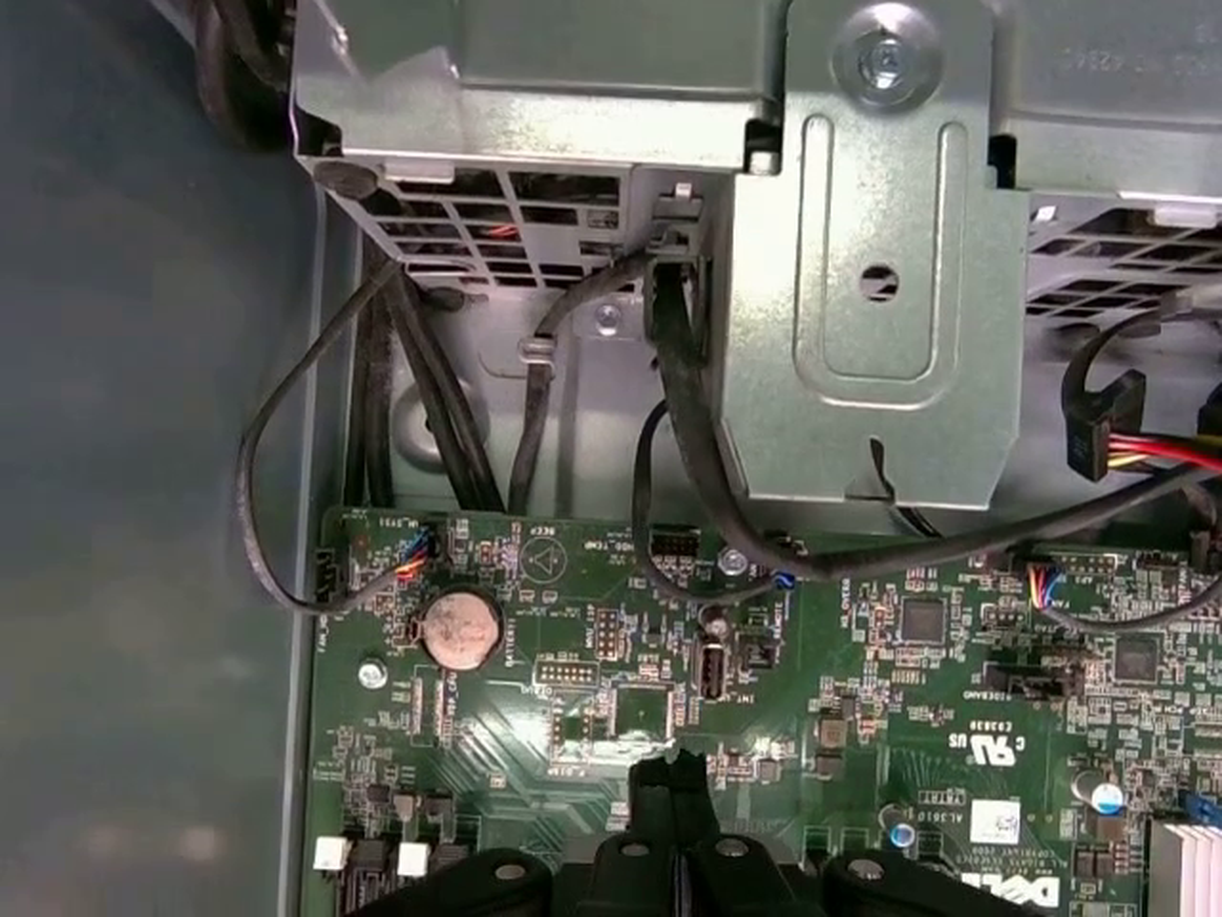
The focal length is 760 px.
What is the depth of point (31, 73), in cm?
9.9
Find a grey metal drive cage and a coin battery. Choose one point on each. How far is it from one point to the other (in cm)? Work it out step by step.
Grey metal drive cage: pixel (879, 287), depth ~ 12.1 cm
Coin battery: pixel (461, 627), depth ~ 19.5 cm
Gap in the image plane ~ 10.7 cm
Depth gap = 19.5 - 12.1 = 7.4 cm
Straight-line distance = sqrt(gap in the image plane**2 + depth gap**2) = sqrt(10.7**2 + 7.4**2) = 13.0 cm
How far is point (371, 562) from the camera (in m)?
0.202
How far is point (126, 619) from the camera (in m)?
0.127
